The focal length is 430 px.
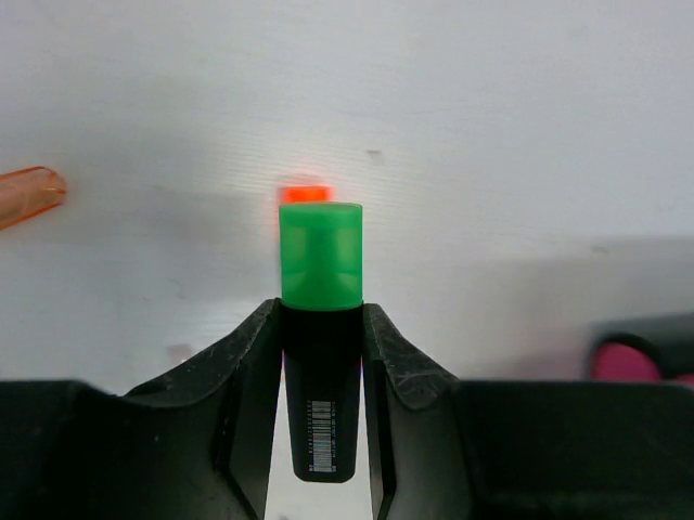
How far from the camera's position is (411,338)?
0.965 feet

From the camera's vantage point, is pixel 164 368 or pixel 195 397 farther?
pixel 164 368

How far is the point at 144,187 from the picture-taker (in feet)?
0.73

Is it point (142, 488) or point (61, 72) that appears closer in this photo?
point (142, 488)

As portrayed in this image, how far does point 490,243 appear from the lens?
0.30 metres

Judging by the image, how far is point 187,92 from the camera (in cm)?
22.2

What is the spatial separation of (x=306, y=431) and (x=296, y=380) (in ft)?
0.07

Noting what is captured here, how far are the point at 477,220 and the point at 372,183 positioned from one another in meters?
0.08

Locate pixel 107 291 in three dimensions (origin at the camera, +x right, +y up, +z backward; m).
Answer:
(-0.124, -0.015, -0.227)

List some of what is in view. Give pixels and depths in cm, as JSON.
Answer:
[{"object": "green-capped highlighter", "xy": [322, 330], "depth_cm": 13.9}]

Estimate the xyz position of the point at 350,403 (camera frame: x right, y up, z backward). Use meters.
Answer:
(0.004, -0.049, -0.150)

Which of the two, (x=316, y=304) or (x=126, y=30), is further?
(x=126, y=30)

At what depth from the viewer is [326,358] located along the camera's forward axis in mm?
143

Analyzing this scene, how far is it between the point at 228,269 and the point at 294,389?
0.12 metres

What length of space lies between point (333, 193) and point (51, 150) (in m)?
0.15

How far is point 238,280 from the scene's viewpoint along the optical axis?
24.8cm

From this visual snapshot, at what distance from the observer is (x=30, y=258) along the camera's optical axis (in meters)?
0.21

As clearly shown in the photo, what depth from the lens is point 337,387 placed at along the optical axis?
14.7cm
